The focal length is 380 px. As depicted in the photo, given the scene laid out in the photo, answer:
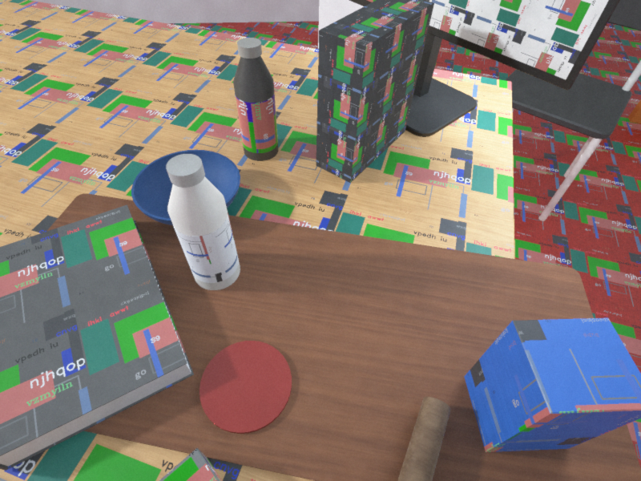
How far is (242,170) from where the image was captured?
1.879 ft

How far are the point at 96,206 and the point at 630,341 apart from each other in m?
1.662

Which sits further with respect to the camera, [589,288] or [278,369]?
[589,288]

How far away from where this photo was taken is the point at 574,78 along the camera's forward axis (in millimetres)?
497

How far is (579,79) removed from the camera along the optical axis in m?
1.593

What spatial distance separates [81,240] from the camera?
1.438ft

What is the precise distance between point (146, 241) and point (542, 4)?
0.581 m

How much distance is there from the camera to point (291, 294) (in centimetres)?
43.4

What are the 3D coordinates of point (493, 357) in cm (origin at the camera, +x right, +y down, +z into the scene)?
(14.5, 9.8, 31.8)

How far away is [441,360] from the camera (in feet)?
1.275

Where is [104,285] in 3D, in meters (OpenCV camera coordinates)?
(-0.227, 0.048, 0.401)

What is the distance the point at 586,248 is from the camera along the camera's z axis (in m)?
1.605

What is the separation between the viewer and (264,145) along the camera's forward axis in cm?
56.8

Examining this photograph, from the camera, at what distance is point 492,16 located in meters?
0.532

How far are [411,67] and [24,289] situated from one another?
1.785 ft

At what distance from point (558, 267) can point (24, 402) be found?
22.53 inches

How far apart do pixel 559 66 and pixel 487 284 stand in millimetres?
309

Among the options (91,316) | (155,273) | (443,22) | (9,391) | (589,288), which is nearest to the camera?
(9,391)

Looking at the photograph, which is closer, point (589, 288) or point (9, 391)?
point (9, 391)

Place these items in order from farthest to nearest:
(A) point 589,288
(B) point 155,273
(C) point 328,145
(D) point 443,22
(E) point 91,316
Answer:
(A) point 589,288 → (D) point 443,22 → (C) point 328,145 → (B) point 155,273 → (E) point 91,316

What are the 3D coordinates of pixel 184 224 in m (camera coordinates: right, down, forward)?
(-0.125, -0.014, 0.350)

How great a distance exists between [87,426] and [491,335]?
15.79 inches

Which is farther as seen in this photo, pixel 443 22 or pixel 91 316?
pixel 443 22
